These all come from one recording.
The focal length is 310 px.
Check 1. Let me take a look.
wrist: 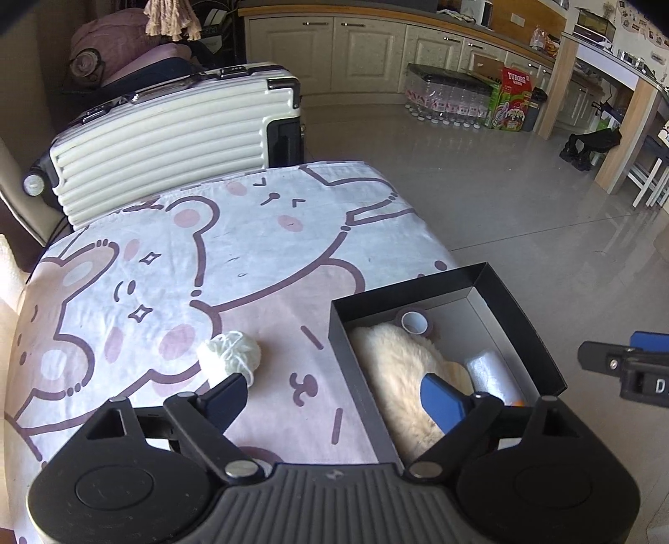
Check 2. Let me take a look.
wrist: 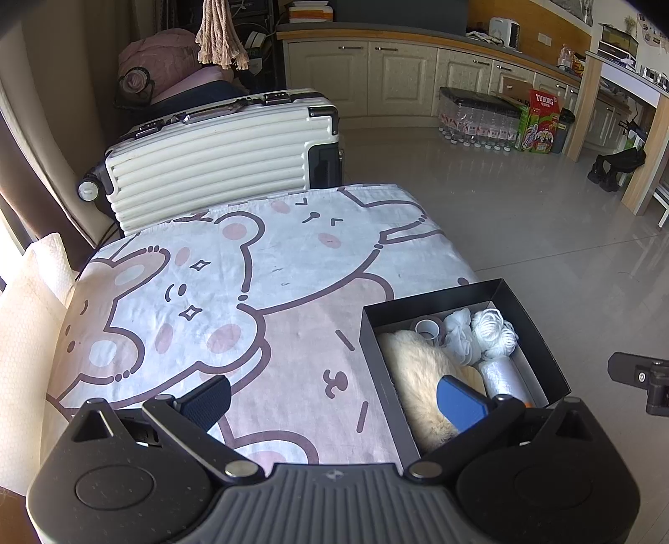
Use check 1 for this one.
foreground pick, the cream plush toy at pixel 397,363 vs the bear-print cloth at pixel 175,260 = the cream plush toy
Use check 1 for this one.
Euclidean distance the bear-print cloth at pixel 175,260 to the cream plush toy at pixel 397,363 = 34.4 cm
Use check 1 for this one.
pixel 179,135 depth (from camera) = 42.5 cm
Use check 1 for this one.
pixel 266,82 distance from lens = 41.8 cm
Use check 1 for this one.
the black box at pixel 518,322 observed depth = 30.9 cm
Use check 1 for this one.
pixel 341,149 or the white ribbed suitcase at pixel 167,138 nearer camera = the white ribbed suitcase at pixel 167,138
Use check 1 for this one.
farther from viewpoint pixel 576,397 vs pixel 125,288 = pixel 576,397
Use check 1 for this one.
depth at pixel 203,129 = 43.6 cm
